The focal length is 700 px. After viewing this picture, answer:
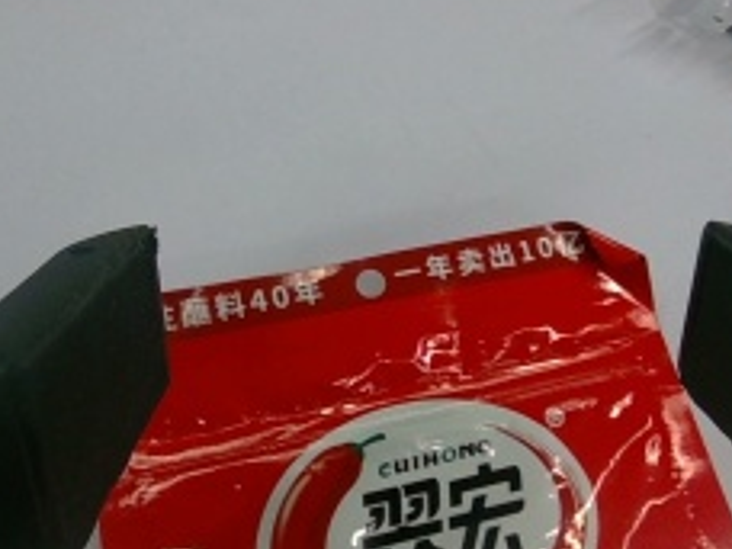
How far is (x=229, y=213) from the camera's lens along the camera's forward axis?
0.215 meters

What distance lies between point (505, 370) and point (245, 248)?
8.4 cm

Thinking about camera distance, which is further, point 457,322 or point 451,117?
point 451,117

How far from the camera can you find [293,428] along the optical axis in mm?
175

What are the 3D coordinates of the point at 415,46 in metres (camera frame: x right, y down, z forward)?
(0.018, -0.081, 0.251)

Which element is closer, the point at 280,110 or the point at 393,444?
the point at 393,444

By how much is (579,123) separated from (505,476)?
4.97 inches

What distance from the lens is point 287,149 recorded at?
22.7 centimetres

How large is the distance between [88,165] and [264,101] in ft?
0.197

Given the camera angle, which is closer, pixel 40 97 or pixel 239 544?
pixel 239 544

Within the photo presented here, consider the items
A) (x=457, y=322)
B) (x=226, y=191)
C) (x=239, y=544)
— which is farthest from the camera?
(x=226, y=191)

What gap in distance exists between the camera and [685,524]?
0.574ft

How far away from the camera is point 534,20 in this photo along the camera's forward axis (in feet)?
0.854

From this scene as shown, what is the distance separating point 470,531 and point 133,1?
0.212 meters

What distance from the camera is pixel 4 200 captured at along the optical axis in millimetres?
213

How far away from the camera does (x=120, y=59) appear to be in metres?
0.241

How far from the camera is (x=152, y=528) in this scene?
165 mm

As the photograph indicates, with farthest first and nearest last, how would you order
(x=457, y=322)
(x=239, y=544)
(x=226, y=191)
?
(x=226, y=191) → (x=457, y=322) → (x=239, y=544)

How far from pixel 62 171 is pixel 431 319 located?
0.407 ft

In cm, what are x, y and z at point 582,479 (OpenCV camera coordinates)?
(5.6, 5.3, 17.7)

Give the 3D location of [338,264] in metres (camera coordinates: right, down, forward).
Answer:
(-0.007, -0.002, 0.188)

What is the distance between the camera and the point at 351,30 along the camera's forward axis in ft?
0.831

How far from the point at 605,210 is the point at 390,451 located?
4.21 inches
